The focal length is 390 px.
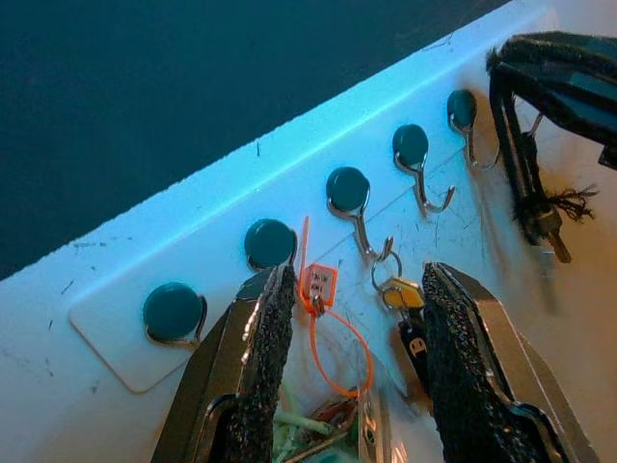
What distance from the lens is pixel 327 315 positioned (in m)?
0.14

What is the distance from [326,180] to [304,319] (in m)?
0.05

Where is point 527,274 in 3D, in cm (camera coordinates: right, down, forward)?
(10.8, 2.1, 19.5)

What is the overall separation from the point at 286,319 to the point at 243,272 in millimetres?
24

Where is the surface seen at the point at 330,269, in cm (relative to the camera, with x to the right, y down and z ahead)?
(0.6, 1.2, 12.1)

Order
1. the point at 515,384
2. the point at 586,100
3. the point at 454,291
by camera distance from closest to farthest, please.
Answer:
the point at 515,384 → the point at 454,291 → the point at 586,100

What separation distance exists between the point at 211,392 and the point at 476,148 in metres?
0.15

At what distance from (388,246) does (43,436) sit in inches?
4.67

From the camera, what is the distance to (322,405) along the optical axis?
0.14 m

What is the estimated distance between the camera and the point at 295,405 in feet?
0.44

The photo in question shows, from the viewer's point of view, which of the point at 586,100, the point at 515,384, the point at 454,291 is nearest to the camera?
the point at 515,384

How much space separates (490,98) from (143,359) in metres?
0.17

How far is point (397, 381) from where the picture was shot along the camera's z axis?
15.8 centimetres

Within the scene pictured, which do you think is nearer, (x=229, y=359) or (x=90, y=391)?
(x=229, y=359)

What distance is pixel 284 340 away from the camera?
0.10 m

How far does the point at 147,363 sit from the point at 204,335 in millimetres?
17

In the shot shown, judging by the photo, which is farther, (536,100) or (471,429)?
(536,100)

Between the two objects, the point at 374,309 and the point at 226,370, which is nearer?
the point at 226,370

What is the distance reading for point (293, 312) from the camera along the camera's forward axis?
13.5 cm

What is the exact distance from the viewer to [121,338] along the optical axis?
104 millimetres

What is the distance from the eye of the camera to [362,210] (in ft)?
0.46

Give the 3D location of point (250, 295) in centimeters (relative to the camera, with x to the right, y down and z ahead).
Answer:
(-1.4, 1.5, 9.1)

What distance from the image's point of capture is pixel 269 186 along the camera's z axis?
0.409 feet
